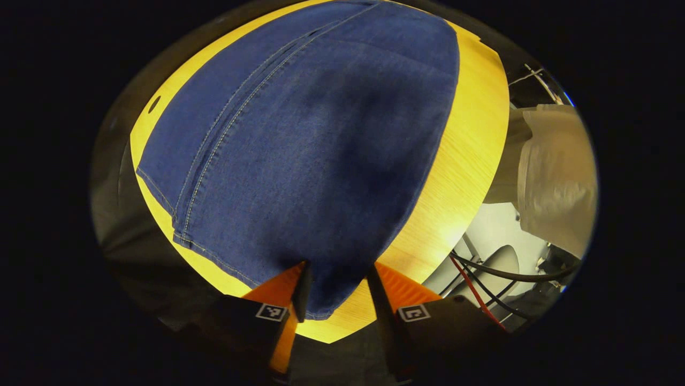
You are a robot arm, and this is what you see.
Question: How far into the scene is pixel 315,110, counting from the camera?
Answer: 4.5in

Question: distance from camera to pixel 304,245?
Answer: 4.6in

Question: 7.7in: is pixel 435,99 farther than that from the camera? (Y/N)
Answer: N

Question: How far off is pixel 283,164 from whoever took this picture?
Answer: 4.6in

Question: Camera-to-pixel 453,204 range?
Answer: 4.6in

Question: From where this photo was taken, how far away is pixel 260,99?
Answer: 4.5in

